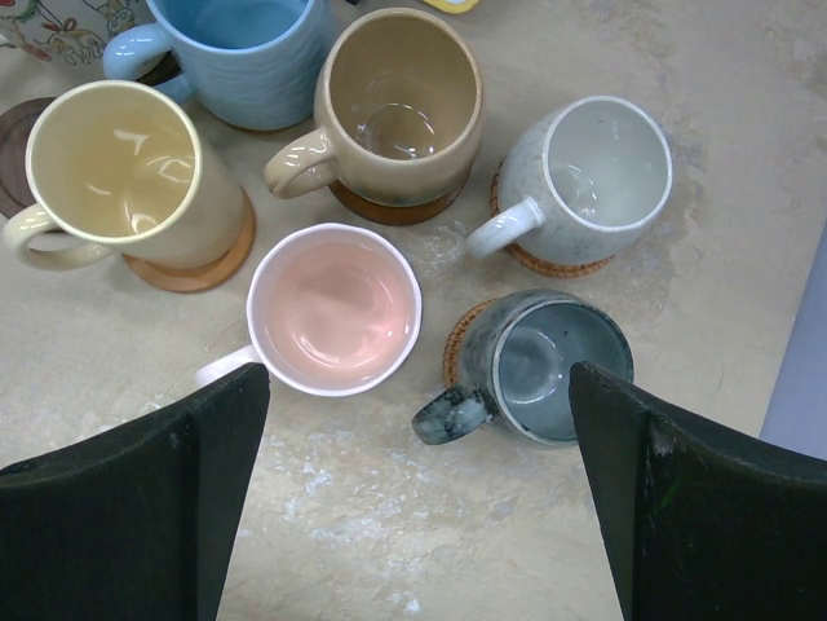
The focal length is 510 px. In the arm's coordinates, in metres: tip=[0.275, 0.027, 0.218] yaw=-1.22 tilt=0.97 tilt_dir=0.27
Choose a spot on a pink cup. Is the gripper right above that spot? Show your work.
Pink cup: pixel (334, 300)
Spot straight below the gripper: (397, 364)
Gap right in the image ~ -0.038 m
Gap up in the image ~ 0.042 m
Image right, in the arm's axes = (cos(yaw), sin(yaw)) = (cos(-1.22), sin(-1.22)) = (0.344, -0.939)
Image up, in the arm's axes = (-sin(yaw), cos(yaw)) = (0.939, 0.344)
Move = gap right * image right + gap up * image up = -0.038 * (0.344, -0.939) + 0.042 * (0.939, 0.344) = (0.026, 0.050) m
Target = tip + move = (0.275, 0.027) + (0.026, 0.050) = (0.301, 0.077) m
Distance to move = sqrt(0.026**2 + 0.050**2) = 0.056 m
Lined up (within 0.02 m)? 0.056 >= 0.02, so no
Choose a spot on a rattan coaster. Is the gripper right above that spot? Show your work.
Rattan coaster: pixel (178, 281)
Spot straight below the gripper: (397, 364)
Gap right in the image ~ -0.141 m
Gap up in the image ~ 0.055 m
Image right, in the arm's axes = (cos(yaw), sin(yaw)) = (cos(-1.22), sin(-1.22)) = (0.344, -0.939)
Image up, in the arm's axes = (-sin(yaw), cos(yaw)) = (0.939, 0.344)
Move = gap right * image right + gap up * image up = -0.141 * (0.344, -0.939) + 0.055 * (0.939, 0.344) = (0.003, 0.151) m
Target = tip + move = (0.275, 0.027) + (0.003, 0.151) = (0.278, 0.178) m
Distance to move = sqrt(0.003**2 + 0.151**2) = 0.151 m
Lined up (within 0.02 m)? 0.151 >= 0.02, so no
